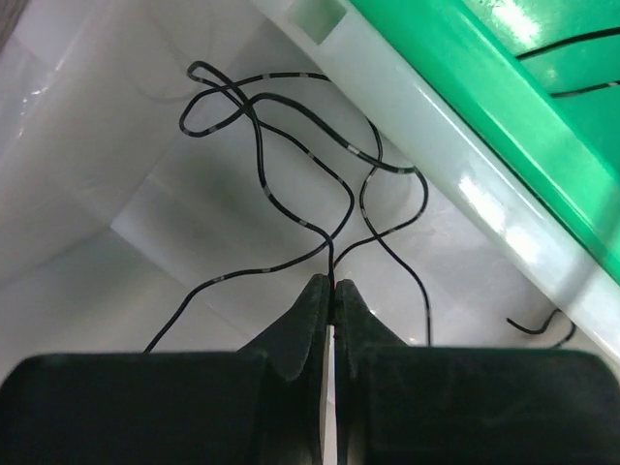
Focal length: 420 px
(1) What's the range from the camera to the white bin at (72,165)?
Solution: 3.8 inches
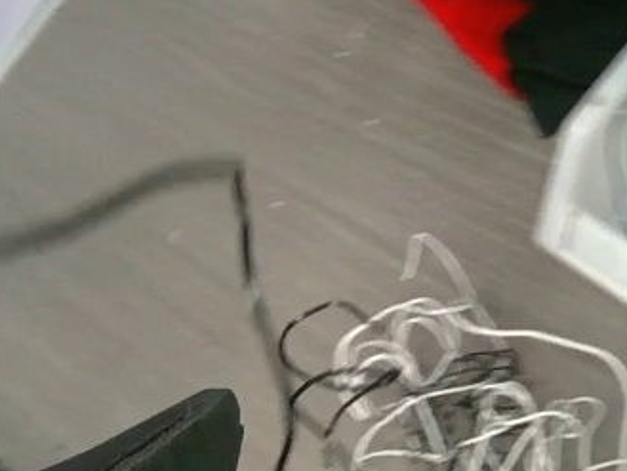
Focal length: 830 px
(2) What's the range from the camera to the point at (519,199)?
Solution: 16.8 inches
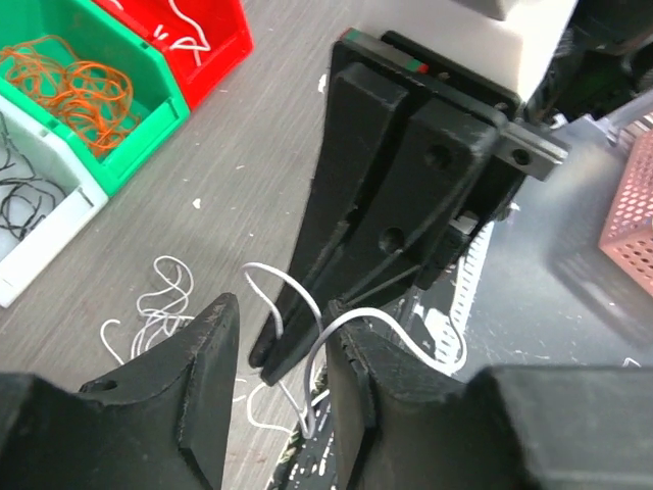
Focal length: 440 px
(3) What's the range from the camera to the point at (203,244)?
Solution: 16.8 inches
